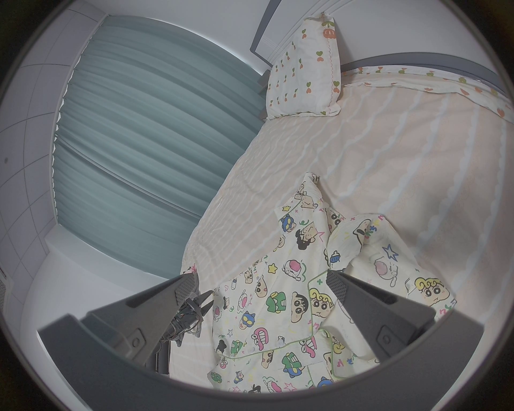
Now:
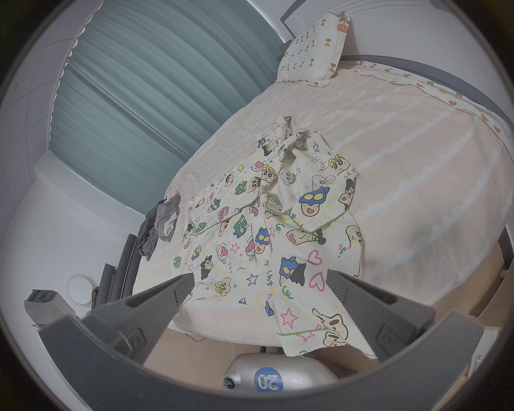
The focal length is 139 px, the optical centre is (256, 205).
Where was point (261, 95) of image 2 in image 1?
[257, 138]
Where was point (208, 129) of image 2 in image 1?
[212, 185]
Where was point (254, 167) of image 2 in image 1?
[289, 268]
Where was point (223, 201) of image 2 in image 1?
[257, 318]
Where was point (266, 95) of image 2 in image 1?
[263, 139]
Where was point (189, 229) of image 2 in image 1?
[222, 348]
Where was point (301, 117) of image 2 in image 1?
[333, 176]
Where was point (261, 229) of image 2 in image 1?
[324, 378]
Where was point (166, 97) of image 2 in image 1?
[161, 162]
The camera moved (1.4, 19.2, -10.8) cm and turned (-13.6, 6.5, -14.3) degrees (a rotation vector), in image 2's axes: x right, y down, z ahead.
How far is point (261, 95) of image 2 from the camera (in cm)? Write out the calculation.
In image 1: (257, 138)
Lens distortion: too large to triangulate
Depth by eye ≈ 94.2 cm
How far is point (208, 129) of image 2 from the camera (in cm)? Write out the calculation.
In image 1: (212, 185)
Lens distortion: too large to triangulate
Depth by eye ≈ 145.4 cm
